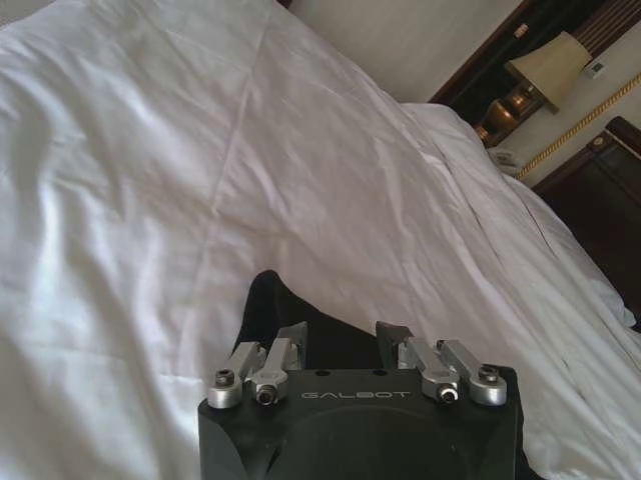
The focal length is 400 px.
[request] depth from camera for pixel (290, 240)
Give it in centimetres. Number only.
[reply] 56.7
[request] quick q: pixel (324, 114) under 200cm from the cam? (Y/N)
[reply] Y.
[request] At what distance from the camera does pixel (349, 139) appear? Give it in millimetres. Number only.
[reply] 949
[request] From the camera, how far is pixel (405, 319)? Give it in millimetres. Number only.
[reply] 641
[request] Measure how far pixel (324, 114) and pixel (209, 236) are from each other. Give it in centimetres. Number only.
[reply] 61.0
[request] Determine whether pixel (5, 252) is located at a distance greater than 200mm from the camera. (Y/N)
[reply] Y.
